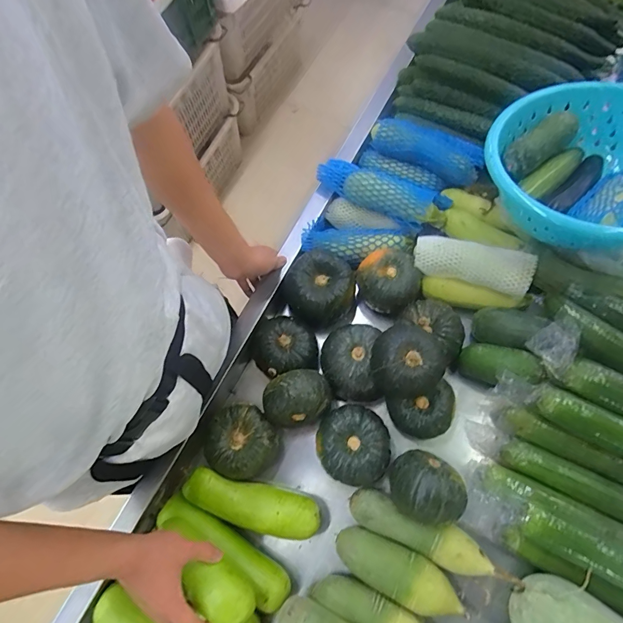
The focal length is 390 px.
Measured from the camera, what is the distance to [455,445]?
62.9cm

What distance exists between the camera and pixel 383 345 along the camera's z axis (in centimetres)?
54.9

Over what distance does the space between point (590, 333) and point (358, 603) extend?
0.494m

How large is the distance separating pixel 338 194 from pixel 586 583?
0.677 metres

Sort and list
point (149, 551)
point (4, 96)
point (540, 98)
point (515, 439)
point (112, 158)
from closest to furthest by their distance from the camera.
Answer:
point (4, 96) → point (112, 158) → point (149, 551) → point (515, 439) → point (540, 98)

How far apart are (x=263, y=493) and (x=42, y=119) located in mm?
521

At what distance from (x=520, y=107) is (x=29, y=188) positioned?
0.726m

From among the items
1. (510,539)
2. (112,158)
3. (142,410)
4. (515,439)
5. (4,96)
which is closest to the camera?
(4,96)

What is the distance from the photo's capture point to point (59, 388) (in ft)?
0.997

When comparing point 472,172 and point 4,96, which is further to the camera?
point 472,172

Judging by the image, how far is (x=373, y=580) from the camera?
1.704 ft

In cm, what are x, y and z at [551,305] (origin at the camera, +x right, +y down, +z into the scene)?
(37.3, -1.0, 60.3)

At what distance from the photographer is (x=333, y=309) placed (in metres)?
0.655

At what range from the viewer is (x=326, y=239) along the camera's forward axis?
0.721m

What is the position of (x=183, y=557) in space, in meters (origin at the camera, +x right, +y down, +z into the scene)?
(-0.155, 0.297, 0.468)

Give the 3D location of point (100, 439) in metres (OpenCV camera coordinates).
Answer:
(-0.195, 0.119, 0.358)

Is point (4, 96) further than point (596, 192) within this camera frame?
No

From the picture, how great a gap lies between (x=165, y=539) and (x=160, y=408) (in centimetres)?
16.7

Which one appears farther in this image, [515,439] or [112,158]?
[515,439]

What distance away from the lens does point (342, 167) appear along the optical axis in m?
0.718

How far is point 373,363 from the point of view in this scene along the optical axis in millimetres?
557

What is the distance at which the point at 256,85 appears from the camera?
161.9 cm

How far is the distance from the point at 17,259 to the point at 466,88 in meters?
0.790
